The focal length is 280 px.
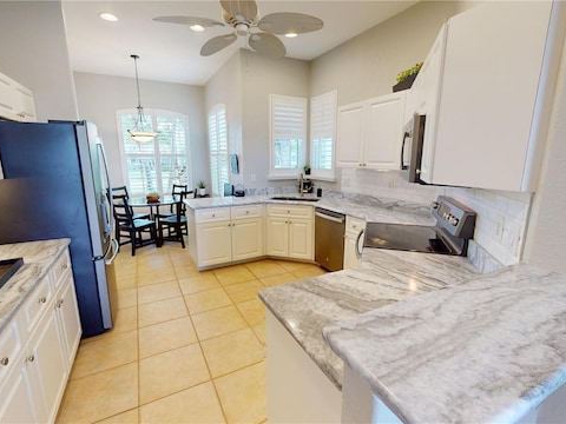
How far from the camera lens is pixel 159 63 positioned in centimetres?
445

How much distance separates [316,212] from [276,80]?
2051mm

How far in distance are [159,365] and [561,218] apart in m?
2.49

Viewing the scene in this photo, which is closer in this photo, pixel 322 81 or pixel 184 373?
pixel 184 373

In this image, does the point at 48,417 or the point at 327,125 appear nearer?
the point at 48,417

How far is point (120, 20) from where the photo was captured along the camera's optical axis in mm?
3081

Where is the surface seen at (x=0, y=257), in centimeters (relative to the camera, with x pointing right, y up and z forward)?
(-180, -29, 179)

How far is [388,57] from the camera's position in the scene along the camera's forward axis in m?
3.09

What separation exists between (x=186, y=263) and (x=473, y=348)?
3971 mm

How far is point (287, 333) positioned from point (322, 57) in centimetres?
405

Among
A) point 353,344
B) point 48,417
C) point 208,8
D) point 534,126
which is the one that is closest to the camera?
point 353,344

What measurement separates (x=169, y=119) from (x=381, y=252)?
538 centimetres

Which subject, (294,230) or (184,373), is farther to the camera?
(294,230)

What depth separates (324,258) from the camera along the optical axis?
356 centimetres

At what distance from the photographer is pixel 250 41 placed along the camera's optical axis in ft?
7.63

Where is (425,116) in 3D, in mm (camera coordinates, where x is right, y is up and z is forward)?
(843, 572, 1659)

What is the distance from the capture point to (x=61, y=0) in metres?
2.63

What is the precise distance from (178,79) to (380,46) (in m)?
3.89

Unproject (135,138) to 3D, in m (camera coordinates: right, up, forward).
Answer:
(-2.77, 1.38, 5.24)

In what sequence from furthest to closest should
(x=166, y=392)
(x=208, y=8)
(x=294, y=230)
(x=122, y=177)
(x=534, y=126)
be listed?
(x=122, y=177) → (x=294, y=230) → (x=208, y=8) → (x=166, y=392) → (x=534, y=126)

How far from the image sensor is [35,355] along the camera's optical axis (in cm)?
143

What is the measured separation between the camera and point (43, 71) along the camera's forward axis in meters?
2.55

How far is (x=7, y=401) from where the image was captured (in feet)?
3.71
